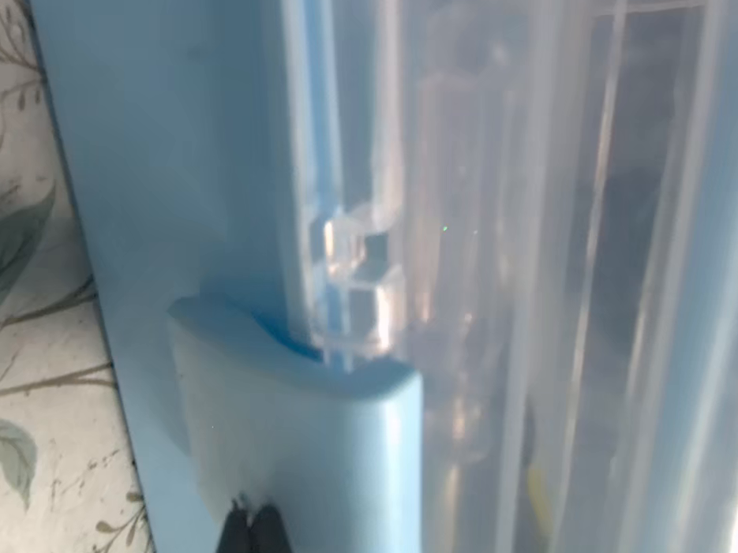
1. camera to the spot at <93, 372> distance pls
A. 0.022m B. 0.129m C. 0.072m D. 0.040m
B
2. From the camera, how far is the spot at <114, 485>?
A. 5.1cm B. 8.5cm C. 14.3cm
C
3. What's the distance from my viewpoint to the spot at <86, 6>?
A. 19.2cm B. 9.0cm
B
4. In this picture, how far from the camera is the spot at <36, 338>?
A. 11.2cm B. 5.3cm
A
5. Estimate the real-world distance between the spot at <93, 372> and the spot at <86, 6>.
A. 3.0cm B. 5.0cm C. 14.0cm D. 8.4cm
D
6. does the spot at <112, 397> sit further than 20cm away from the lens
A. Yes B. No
B
